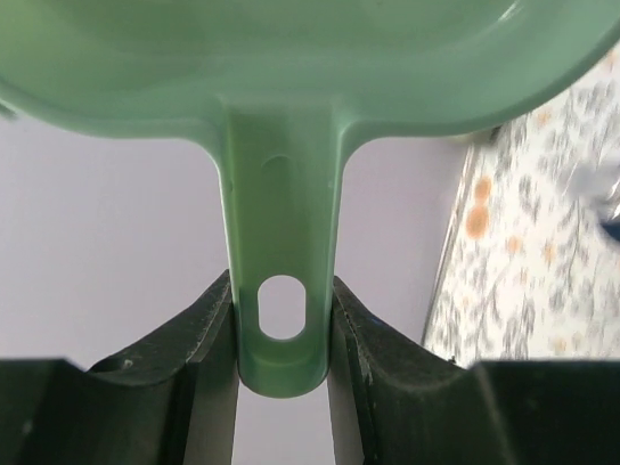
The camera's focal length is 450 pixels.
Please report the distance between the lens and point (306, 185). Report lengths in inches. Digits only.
3.8
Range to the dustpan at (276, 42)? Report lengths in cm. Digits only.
10.2
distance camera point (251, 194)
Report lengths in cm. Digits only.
9.7
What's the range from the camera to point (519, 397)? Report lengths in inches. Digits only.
1.3
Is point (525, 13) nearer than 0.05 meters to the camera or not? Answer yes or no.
No
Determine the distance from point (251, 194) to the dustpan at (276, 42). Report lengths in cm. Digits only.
3.6
